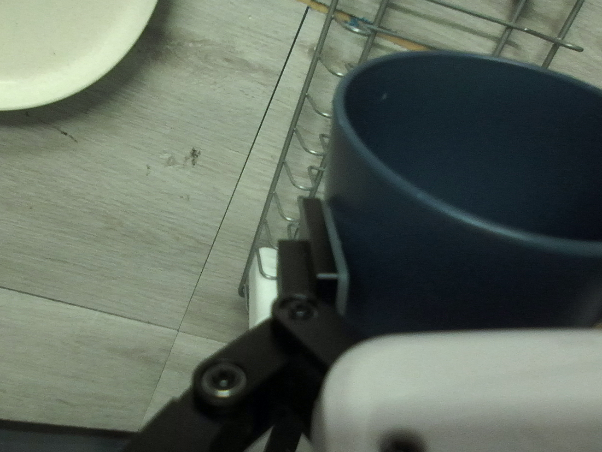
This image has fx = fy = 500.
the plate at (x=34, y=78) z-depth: 0.326 meters
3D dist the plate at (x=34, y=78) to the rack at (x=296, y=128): 0.187 meters
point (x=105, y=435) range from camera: 0.537 meters
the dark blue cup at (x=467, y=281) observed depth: 0.112 meters
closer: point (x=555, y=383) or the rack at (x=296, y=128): point (x=555, y=383)
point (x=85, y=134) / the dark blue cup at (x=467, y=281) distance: 0.325 meters
